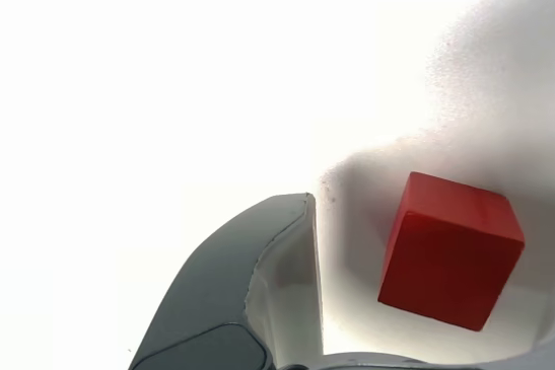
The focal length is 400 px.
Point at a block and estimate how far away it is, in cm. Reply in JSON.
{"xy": [456, 245], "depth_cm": 12.6}
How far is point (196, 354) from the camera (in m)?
0.070
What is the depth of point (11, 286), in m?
0.266
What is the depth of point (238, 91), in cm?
16.2
